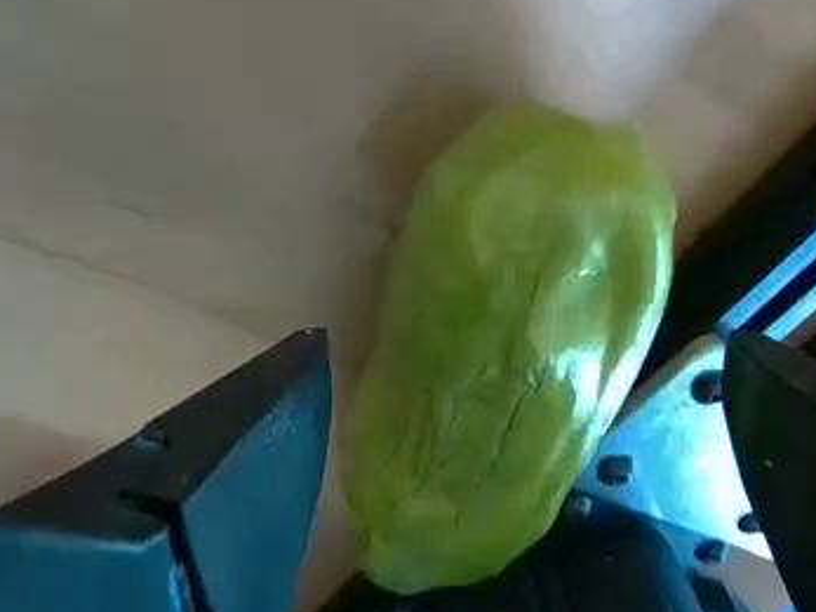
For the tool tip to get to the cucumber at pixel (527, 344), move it 0.2cm to the left, 0.1cm up and 0.5cm forward.
